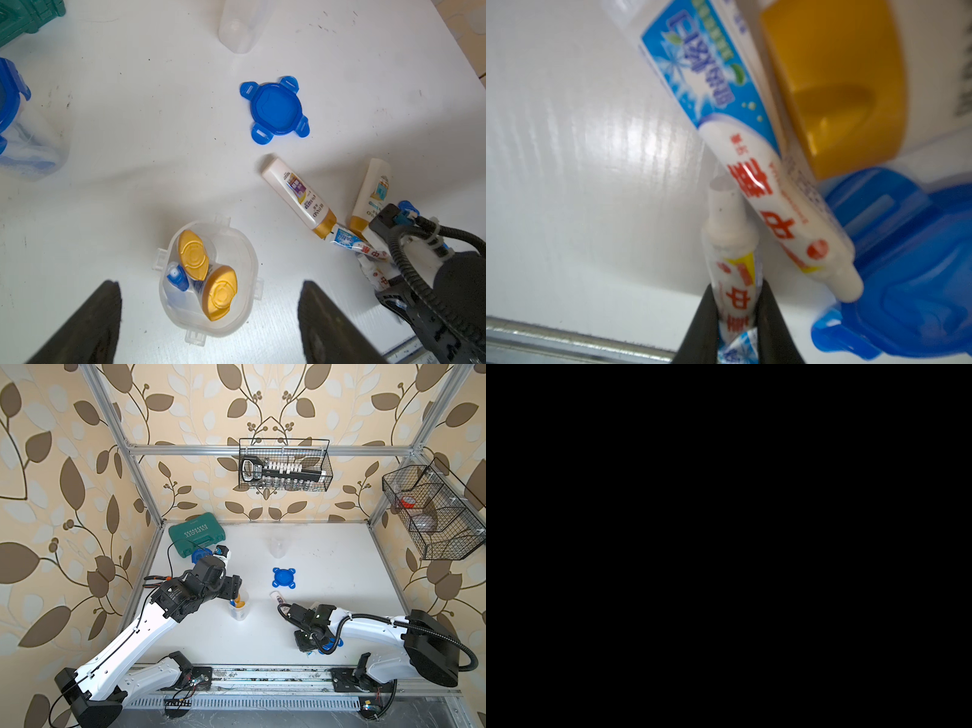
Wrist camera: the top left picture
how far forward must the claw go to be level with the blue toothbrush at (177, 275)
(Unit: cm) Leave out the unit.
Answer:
8.1
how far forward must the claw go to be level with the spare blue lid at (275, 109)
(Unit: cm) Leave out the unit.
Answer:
32.6
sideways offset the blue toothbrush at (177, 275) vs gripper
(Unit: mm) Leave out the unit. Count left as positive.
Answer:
+27
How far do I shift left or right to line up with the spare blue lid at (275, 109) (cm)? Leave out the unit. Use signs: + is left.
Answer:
-10.5
